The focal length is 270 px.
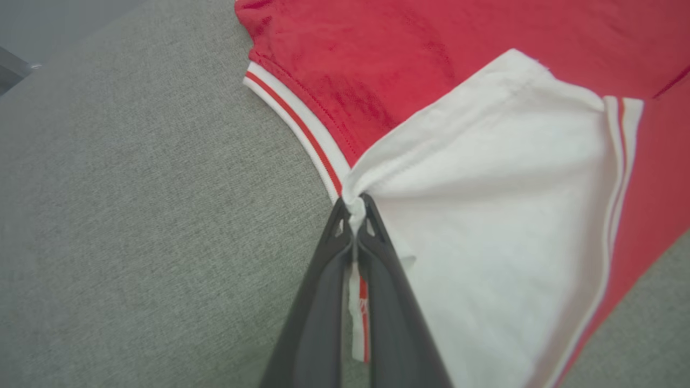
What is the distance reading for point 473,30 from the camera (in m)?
0.149

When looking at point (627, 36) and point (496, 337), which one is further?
point (627, 36)

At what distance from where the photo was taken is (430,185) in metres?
0.123

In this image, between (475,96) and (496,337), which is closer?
(496,337)

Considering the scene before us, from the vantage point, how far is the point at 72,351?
0.424 ft

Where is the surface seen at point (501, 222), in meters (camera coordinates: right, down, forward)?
(0.073, 0.018, 0.121)

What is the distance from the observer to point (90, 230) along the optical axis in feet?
0.481

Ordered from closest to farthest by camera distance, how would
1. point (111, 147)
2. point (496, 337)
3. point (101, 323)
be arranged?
point (496, 337) < point (101, 323) < point (111, 147)

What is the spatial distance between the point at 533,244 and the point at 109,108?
0.866 ft

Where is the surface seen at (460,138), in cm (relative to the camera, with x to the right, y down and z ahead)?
(5.8, -2.3, 13.0)

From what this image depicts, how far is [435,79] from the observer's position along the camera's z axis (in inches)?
5.60

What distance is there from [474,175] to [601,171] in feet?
0.201

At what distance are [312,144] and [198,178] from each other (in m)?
0.067

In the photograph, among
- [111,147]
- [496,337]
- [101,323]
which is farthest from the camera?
[111,147]

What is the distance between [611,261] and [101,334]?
252 mm

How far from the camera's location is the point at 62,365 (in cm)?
12.8

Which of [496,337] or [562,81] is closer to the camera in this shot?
[496,337]

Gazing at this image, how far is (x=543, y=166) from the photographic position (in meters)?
0.121

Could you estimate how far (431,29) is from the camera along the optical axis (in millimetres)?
152

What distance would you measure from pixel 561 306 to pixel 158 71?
0.265 m

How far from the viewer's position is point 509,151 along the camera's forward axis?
124mm

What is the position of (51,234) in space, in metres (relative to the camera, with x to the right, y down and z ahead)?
(-0.178, 0.030, 0.150)

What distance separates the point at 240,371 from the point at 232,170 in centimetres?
9.9
